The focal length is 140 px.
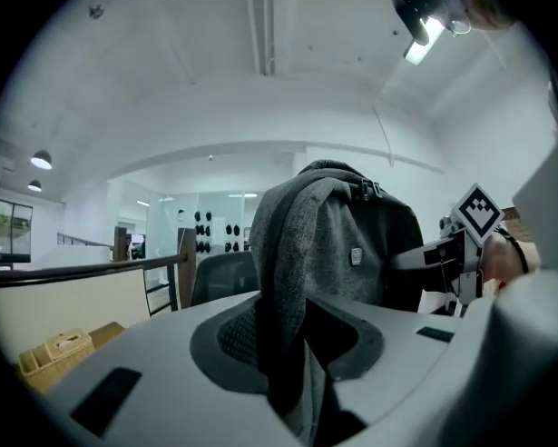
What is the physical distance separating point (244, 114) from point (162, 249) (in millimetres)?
3838

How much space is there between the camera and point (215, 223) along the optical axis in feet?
10.444

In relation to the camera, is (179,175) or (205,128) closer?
(205,128)

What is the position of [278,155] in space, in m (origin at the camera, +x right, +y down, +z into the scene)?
(-0.031, -1.732, 3.299)

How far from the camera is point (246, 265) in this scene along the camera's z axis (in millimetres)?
330

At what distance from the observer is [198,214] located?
3192mm

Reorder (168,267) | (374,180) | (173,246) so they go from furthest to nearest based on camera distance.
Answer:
1. (173,246)
2. (374,180)
3. (168,267)

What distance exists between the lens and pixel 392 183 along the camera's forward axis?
4.074 ft

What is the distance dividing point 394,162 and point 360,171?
0.552 m

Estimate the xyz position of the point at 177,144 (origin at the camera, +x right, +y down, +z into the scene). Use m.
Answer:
(-1.202, -0.936, 1.280)

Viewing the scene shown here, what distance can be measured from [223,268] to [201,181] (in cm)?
374.5

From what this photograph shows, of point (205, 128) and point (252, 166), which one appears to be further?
point (252, 166)

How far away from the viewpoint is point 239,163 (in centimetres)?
331.1

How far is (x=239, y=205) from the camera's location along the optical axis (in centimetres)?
323.8

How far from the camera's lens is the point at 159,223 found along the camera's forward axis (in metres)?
3.157

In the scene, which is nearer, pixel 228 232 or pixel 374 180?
pixel 374 180

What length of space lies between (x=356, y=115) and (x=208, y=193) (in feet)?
11.254

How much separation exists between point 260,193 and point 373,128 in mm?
2655

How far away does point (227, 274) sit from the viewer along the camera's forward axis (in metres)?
0.289

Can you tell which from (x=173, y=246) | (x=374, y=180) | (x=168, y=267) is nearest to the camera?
(x=168, y=267)

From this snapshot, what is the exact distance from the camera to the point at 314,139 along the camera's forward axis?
1.249 metres

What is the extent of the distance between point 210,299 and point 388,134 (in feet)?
7.307

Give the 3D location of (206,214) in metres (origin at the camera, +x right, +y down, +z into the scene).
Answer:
(-1.809, -0.217, 3.202)
